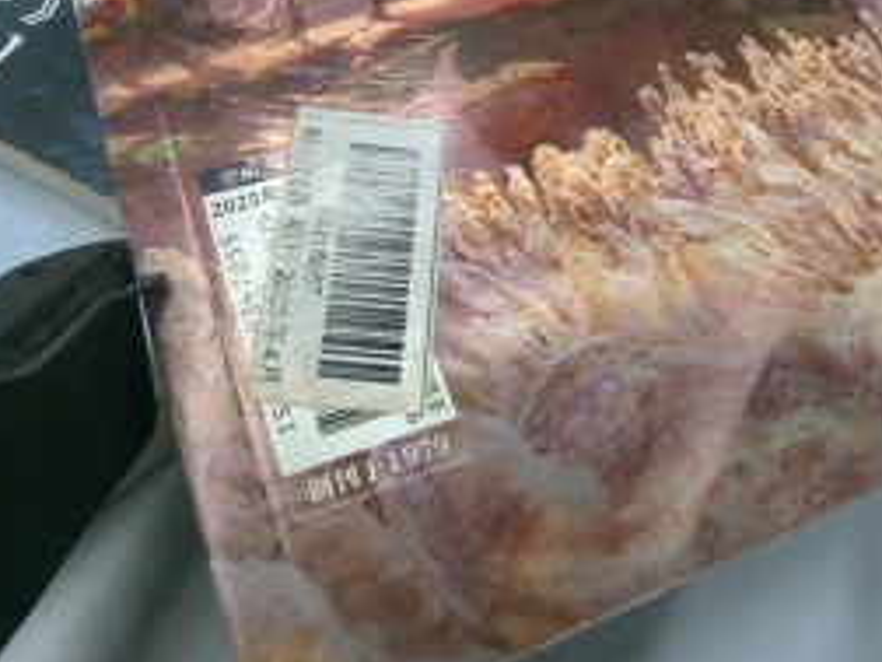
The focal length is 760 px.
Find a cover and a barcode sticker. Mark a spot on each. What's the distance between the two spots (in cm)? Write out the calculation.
Cover: at (806, 78), depth ≈ 10.3 cm
Barcode sticker: at (348, 274), depth ≈ 8.0 cm
Gap in the image plane ≈ 6.5 cm
Depth gap = 10.3 − 8.0 = 2.3 cm
Straight-line distance = √(gap in the image plane² + depth gap²) = √(6.5² + 2.3²) = 6.9 cm
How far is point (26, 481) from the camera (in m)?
0.062
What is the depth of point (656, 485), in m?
0.079
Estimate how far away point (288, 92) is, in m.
0.088
